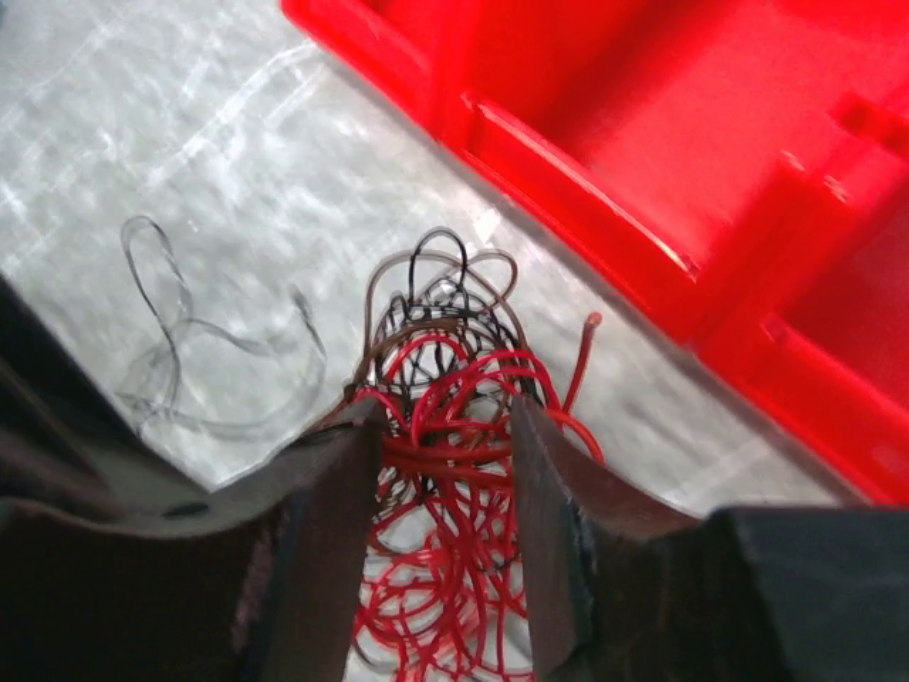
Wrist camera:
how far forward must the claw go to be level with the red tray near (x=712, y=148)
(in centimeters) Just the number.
10.6
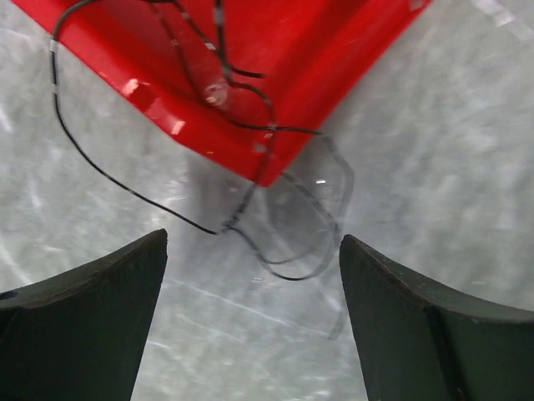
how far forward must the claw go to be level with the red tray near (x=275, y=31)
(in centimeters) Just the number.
9.4
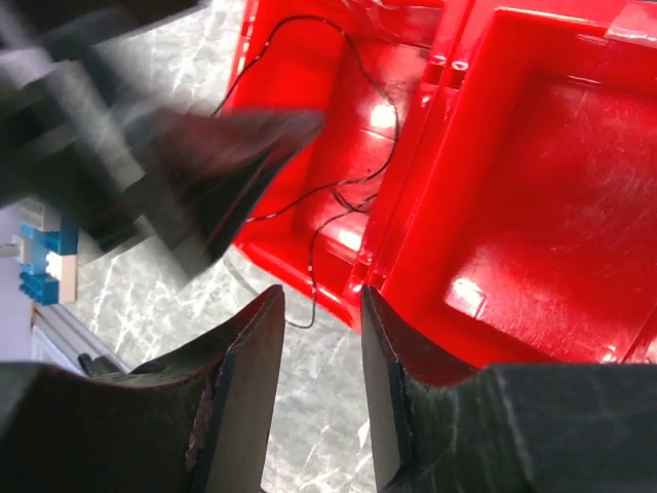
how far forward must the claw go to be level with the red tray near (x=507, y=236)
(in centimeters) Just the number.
6.4
